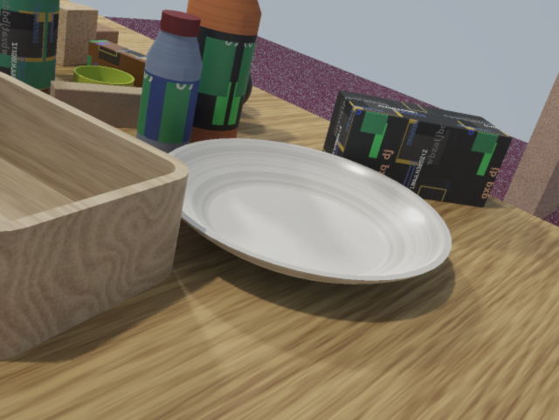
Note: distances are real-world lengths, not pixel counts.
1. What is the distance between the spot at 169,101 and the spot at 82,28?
263 mm
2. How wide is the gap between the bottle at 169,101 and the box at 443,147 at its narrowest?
129 mm
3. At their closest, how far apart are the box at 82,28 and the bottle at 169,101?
209 mm
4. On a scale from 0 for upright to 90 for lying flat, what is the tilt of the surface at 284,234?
90°
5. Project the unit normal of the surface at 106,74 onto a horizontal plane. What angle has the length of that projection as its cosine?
3°
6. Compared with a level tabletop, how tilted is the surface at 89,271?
90°
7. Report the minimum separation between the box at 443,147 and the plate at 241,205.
5 mm
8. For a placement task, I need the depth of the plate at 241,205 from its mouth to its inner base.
24 mm
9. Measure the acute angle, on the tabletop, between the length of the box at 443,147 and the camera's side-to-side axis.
9°
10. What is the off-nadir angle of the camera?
65°
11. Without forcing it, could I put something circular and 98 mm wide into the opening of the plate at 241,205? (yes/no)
Yes
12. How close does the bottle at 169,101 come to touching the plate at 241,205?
28 mm
